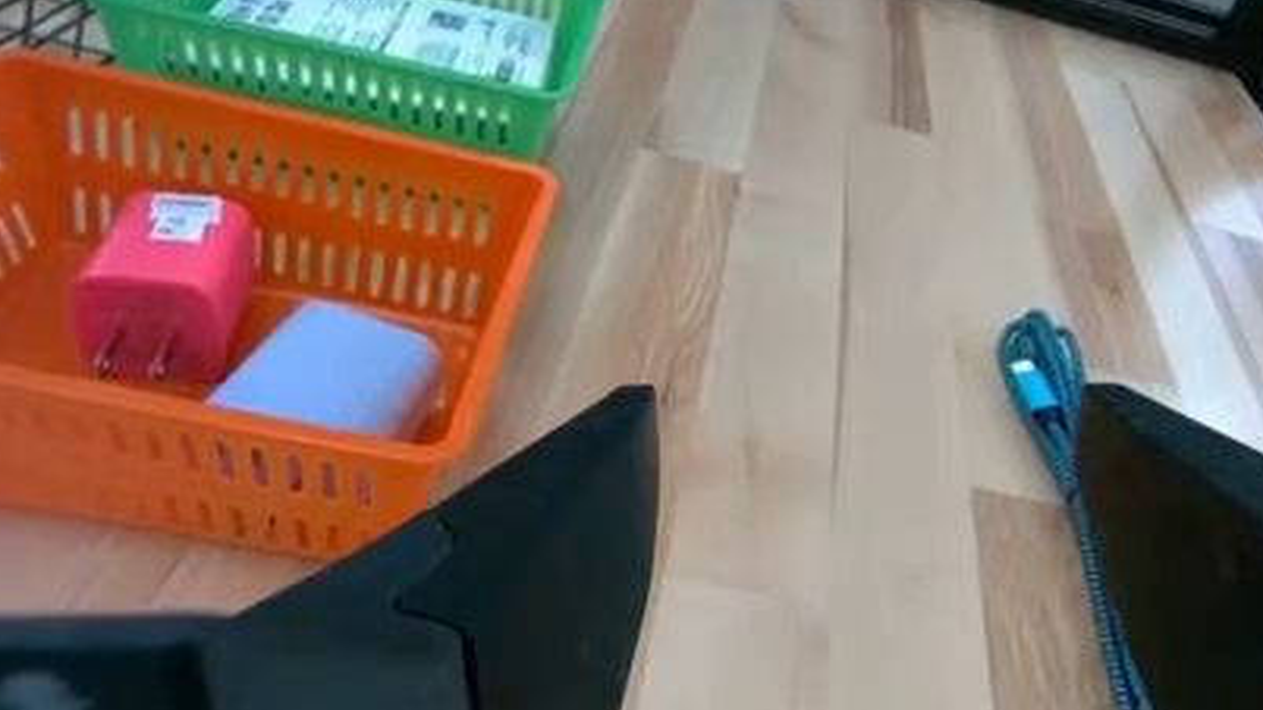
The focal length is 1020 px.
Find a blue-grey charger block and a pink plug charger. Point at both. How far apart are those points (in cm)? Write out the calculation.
Blue-grey charger block: at (344, 372), depth ~ 24.6 cm
Pink plug charger: at (161, 287), depth ~ 24.8 cm
Difference across the image ~ 5.0 cm
Depth difference = 24.8 - 24.6 = 0.2 cm
Straight-line distance = sqrt(difference across the image**2 + depth difference**2) = sqrt(5.0**2 + 0.2**2) = 5.0 cm
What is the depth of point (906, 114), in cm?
51.5
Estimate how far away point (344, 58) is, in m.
0.315
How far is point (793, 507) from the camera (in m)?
0.291
